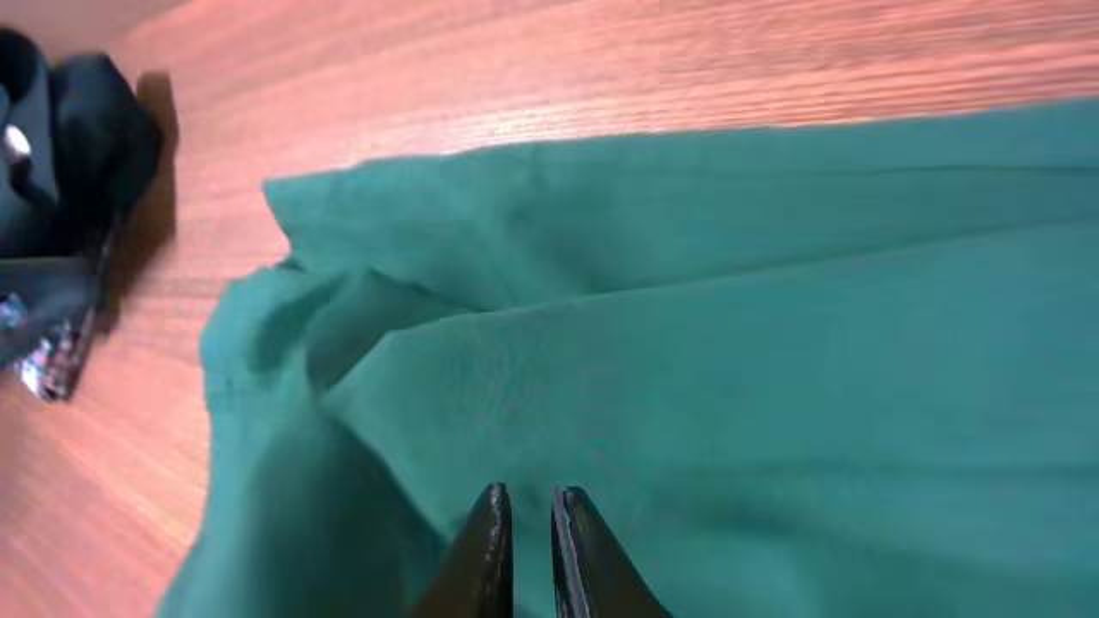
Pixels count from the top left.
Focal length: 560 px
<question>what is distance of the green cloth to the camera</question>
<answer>14.5 cm.</answer>
